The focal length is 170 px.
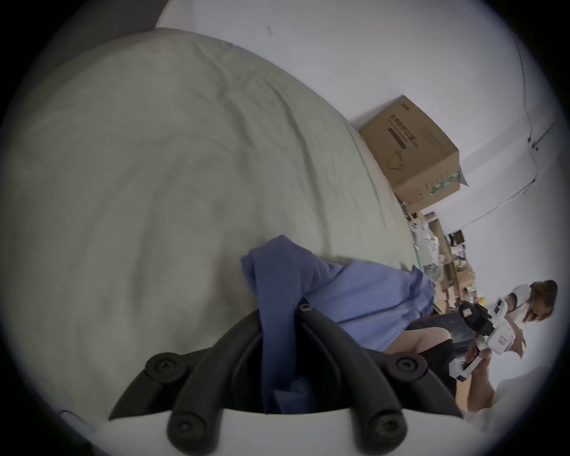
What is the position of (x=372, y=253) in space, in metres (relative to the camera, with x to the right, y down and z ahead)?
(0.173, 0.050, 0.306)

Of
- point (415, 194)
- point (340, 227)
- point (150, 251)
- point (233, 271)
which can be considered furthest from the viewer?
point (415, 194)

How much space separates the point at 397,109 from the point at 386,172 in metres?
0.530

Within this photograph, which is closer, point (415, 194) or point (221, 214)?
point (221, 214)

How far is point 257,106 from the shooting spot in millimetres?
271

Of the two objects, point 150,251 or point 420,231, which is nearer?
point 150,251

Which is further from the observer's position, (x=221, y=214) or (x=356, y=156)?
(x=356, y=156)

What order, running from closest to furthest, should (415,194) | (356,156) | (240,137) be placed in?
(240,137) < (356,156) < (415,194)

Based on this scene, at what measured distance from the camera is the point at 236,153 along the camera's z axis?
0.189 metres

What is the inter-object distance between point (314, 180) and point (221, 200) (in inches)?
6.73

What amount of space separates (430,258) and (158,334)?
3.650 ft

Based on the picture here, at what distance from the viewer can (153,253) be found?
99mm

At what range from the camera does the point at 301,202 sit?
22.5cm

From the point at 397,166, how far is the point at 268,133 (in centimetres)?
93.8

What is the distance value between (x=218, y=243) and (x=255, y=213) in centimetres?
5.3

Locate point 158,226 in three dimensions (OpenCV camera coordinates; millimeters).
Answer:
(-99, -2, 108)

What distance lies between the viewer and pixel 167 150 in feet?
0.436

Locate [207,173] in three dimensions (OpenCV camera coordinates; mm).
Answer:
(-78, -55, 153)

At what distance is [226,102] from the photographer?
22.1 centimetres

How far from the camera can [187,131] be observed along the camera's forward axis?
0.508ft

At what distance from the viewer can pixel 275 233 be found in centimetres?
17.8

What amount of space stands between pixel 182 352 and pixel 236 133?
0.248 m

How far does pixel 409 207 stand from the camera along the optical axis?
1033mm
